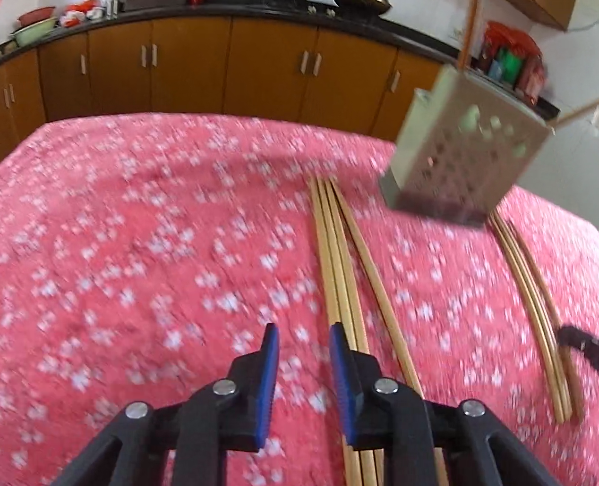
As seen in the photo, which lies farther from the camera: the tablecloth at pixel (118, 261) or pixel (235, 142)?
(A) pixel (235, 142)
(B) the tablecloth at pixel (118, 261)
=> A
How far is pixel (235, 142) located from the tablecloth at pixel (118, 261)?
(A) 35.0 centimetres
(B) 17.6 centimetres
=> B
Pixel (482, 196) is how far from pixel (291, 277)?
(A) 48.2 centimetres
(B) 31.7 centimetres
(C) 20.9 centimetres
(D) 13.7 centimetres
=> C
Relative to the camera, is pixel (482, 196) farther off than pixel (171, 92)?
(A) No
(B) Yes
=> A
